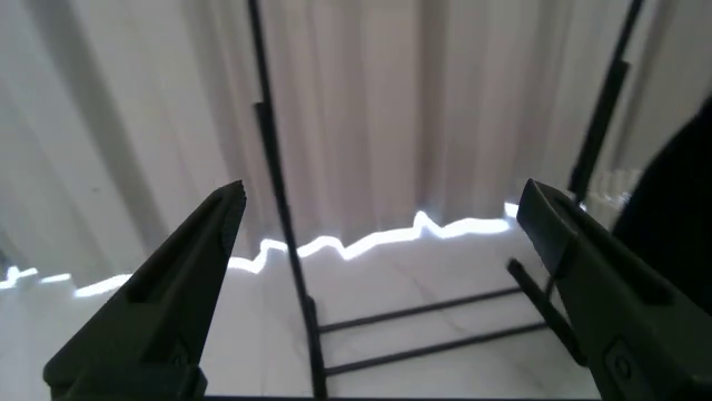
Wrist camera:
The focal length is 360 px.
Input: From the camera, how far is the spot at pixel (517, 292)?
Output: Roughly 119 centimetres.
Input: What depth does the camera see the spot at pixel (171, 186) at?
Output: Roughly 111 centimetres.
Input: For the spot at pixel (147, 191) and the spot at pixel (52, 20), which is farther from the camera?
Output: The spot at pixel (147, 191).
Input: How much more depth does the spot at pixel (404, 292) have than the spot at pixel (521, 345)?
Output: Roughly 18 centimetres.
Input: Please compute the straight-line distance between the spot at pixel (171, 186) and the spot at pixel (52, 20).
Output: Roughly 48 centimetres.
